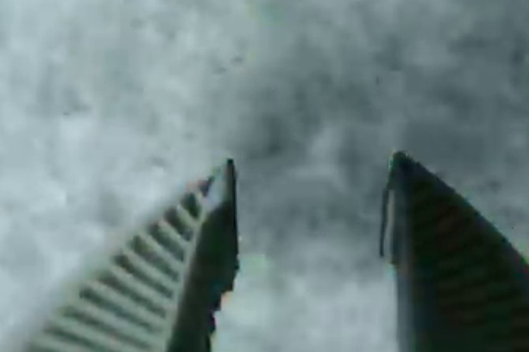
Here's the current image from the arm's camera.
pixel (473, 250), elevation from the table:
0.024 metres
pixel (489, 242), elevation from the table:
0.023 metres
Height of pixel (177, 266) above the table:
0.031 metres
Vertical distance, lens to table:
0.119 metres
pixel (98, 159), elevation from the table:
0.000 metres
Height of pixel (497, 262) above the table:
0.026 metres
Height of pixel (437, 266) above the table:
0.028 metres
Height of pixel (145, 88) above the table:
0.000 metres
